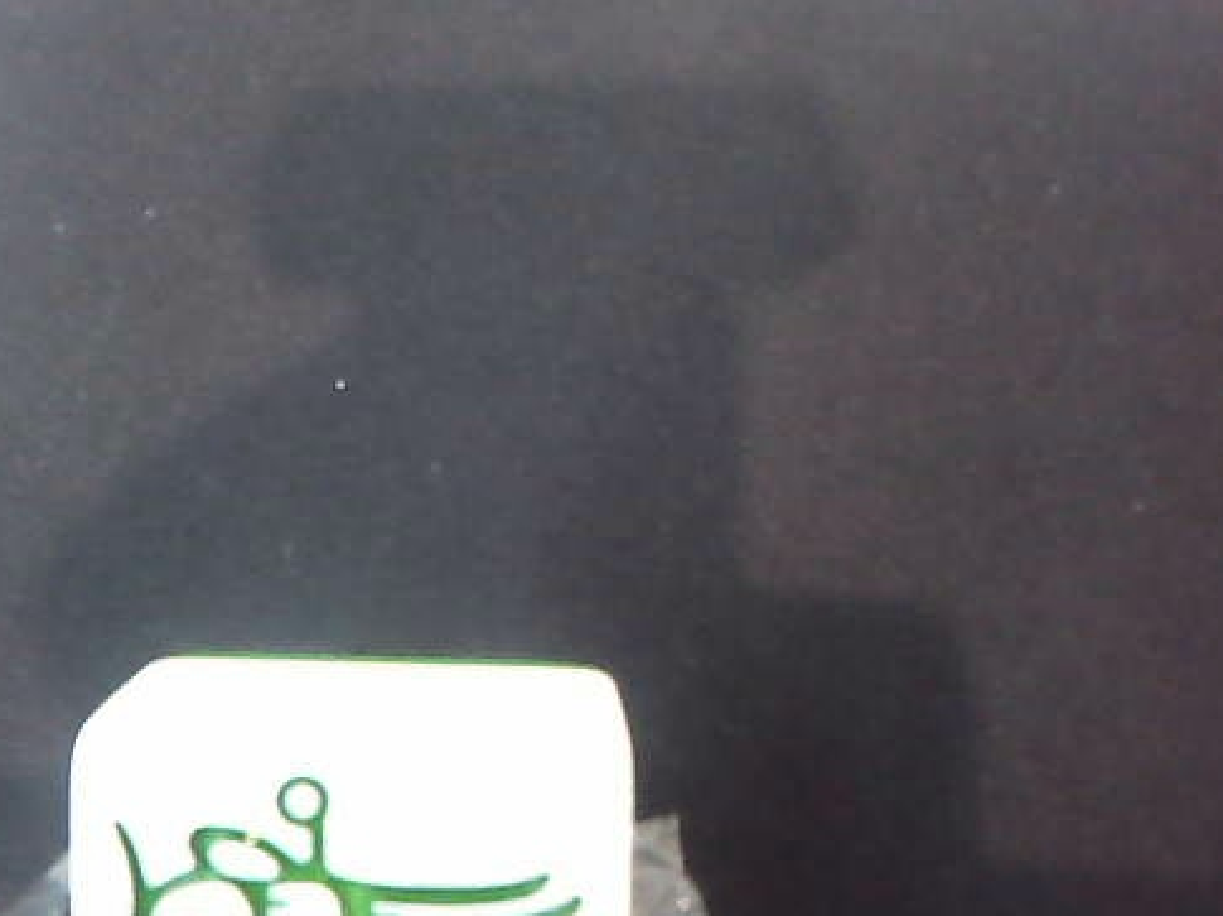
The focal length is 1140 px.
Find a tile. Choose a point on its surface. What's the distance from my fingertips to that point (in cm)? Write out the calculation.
Where the fingertips would meet: pixel (360, 898), depth ≈ 9.5 cm
Tile: pixel (346, 854), depth ≈ 8.8 cm
Forward = object depth - fingertip depth = 8.8 - 9.5 = -0.7 cm
Right of the fingertips ≈ 0.0 cm
Down from the fingertips ≈ -0.6 cm
Straight-line distance = √(forward² + right² + down²) = √((-0.7)² + 0.0² + (-0.6)²) = 0.9 cm
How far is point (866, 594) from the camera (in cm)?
14.9
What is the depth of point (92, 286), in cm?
17.6
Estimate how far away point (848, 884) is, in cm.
14.3
